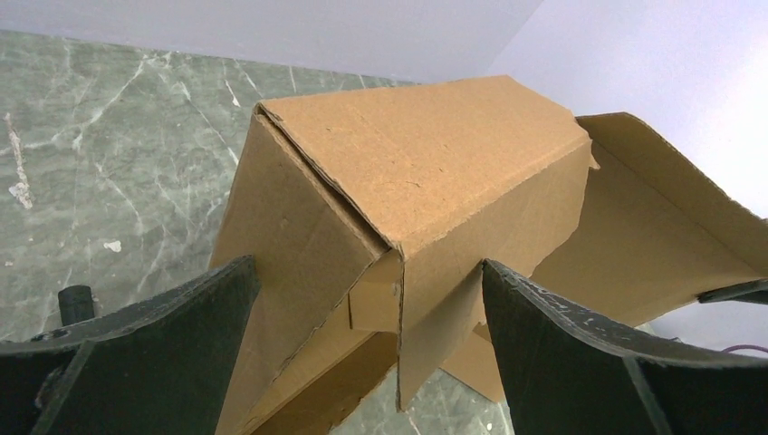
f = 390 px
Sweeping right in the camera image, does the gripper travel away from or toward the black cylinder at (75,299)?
Away from.
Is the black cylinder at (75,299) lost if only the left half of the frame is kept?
No.
